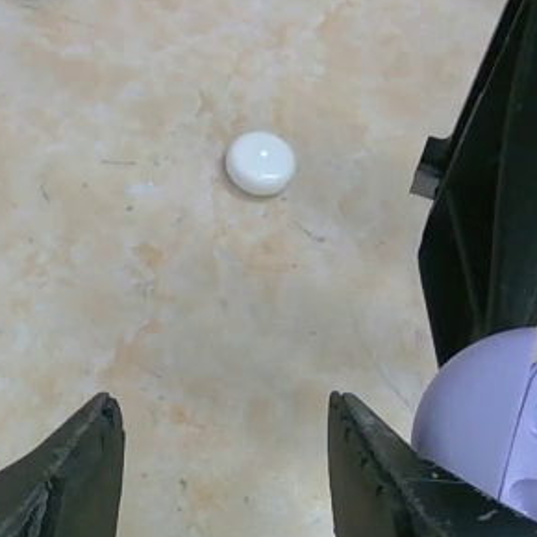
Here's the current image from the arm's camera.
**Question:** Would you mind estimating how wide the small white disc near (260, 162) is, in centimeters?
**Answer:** 4.8 centimeters

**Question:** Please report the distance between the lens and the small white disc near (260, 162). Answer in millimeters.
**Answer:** 503 millimeters

